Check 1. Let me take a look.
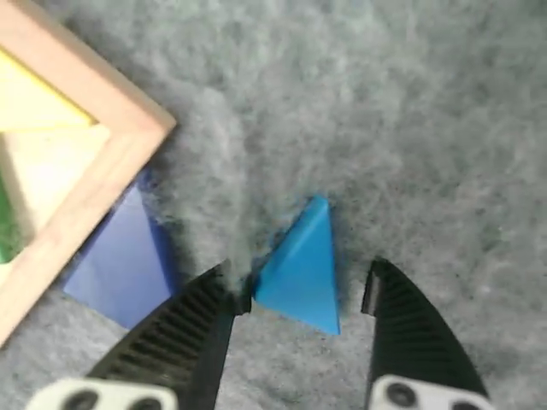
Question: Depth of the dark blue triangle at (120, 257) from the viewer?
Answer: ~115 millimeters

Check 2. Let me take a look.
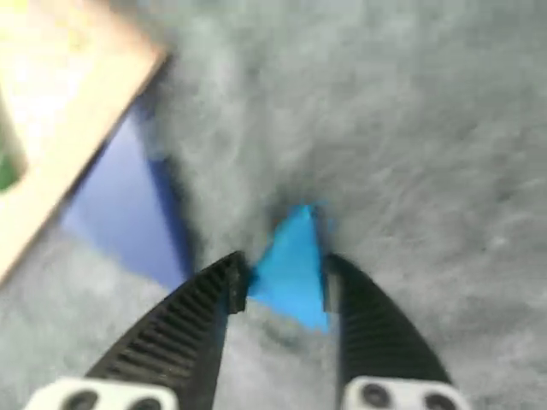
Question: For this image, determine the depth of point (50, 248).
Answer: ~131 millimeters

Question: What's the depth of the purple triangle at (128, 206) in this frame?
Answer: ~114 millimeters

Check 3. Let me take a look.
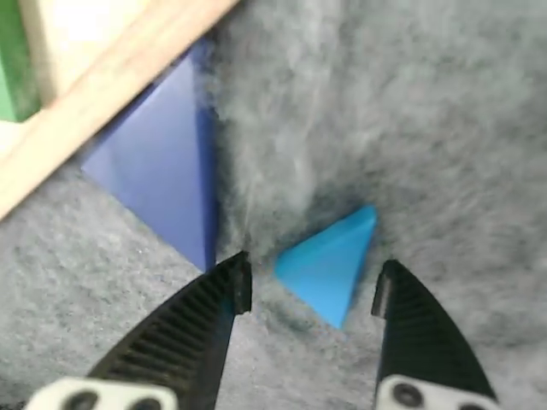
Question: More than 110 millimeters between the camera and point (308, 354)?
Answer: Yep

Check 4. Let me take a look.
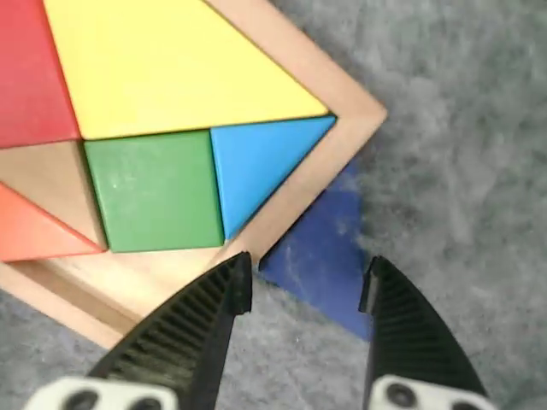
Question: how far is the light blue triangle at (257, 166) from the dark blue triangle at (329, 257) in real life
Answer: ~42 millimeters

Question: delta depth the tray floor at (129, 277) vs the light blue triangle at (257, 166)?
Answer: ~21 millimeters

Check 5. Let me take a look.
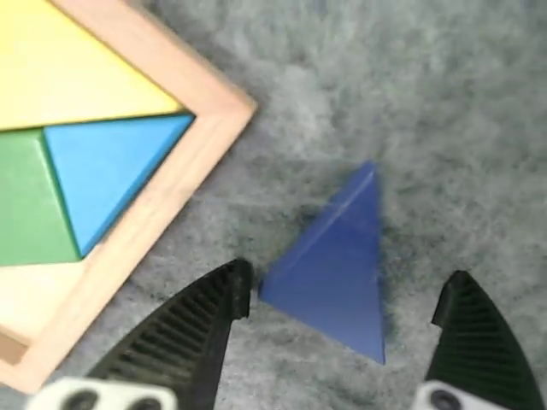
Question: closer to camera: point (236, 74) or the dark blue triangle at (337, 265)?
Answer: Point (236, 74)

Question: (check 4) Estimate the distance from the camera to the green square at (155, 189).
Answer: ~117 millimeters

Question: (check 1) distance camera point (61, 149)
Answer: ~99 millimeters

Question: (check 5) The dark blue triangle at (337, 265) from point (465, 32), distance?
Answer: ~69 millimeters

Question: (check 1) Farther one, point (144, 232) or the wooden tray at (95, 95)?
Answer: Point (144, 232)

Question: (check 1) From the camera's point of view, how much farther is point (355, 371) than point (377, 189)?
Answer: ~30 millimeters

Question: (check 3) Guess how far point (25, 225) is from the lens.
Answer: ~126 millimeters

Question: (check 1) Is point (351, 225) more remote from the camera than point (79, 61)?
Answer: Yep

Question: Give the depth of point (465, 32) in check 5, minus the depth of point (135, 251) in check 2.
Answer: -33 millimeters

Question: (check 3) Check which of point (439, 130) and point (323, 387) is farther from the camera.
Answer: Point (323, 387)

